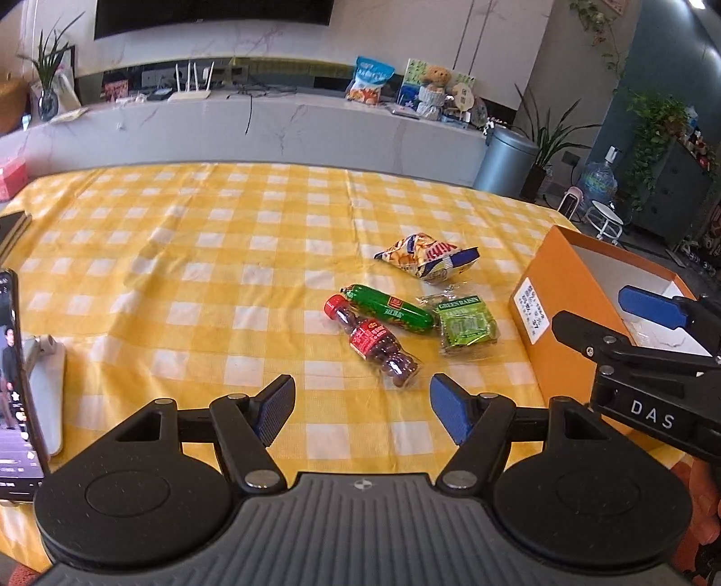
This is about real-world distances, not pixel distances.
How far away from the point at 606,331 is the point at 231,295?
0.300 meters

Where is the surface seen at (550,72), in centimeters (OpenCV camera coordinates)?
(115.2, -139.2, 144.2)

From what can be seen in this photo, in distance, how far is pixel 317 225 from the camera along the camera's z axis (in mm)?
412

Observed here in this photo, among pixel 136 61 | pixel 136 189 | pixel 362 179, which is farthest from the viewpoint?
pixel 136 61

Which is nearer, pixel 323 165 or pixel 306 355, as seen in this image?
pixel 306 355

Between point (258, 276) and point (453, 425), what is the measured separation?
0.266m

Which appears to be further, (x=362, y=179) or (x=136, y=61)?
(x=136, y=61)

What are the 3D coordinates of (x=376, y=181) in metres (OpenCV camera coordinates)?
(0.026, -0.203, 0.542)

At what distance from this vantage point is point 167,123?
3.910 ft

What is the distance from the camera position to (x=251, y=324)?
284 mm

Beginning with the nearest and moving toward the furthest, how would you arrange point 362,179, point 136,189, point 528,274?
point 528,274, point 136,189, point 362,179

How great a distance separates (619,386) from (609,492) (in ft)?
0.287

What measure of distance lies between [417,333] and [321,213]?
0.218 metres

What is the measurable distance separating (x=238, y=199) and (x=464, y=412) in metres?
0.419

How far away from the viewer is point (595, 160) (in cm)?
187.5

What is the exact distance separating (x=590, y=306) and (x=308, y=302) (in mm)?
258

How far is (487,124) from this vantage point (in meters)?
1.580

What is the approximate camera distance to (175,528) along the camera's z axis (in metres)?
0.040

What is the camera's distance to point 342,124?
1393mm

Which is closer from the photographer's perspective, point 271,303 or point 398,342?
point 398,342

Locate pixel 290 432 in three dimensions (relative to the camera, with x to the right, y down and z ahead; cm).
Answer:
(-5.1, 9.3, 22.3)

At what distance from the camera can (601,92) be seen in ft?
4.908

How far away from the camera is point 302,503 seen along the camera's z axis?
0.052 meters
